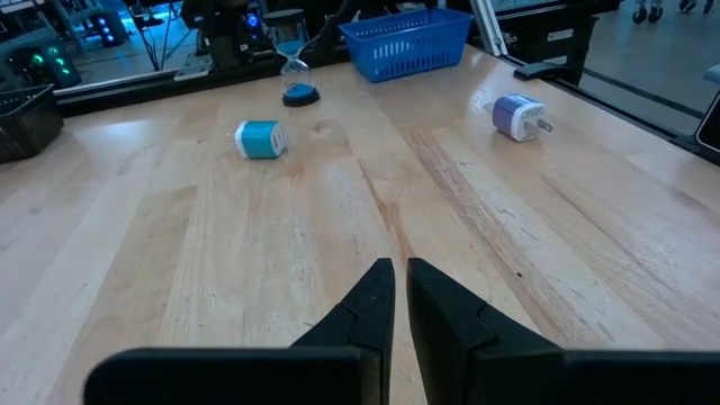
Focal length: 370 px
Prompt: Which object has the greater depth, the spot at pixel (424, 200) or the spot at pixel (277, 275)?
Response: The spot at pixel (424, 200)

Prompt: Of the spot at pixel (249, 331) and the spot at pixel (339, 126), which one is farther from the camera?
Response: The spot at pixel (339, 126)

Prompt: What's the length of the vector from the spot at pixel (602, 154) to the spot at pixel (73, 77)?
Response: 518.0 cm

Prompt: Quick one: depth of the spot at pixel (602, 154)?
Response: 27.6 cm

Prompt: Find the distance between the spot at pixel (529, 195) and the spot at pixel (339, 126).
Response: 20.3 cm

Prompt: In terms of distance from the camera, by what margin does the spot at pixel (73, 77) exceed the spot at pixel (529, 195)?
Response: 371.5 cm

